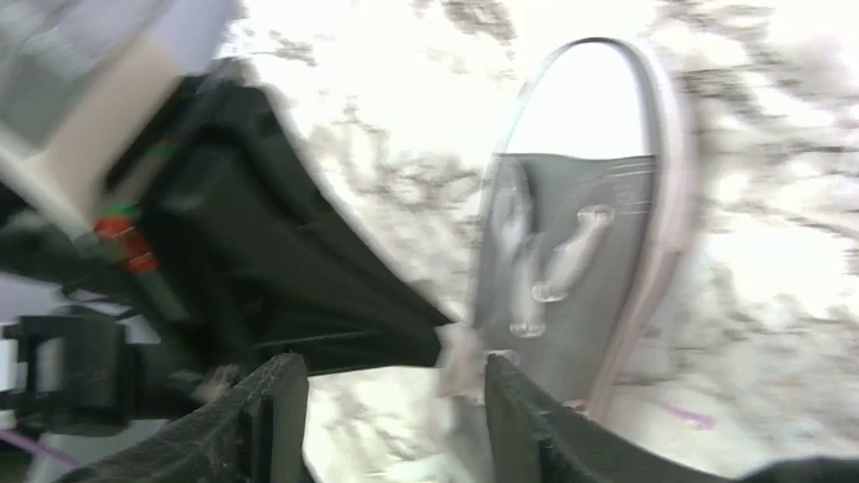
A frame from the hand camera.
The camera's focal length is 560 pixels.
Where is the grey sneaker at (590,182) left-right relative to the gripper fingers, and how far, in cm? right 7.2 centimeters
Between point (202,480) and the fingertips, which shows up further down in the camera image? point (202,480)
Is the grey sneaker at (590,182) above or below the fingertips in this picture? above
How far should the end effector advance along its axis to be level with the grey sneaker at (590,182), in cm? 8.6 centimeters
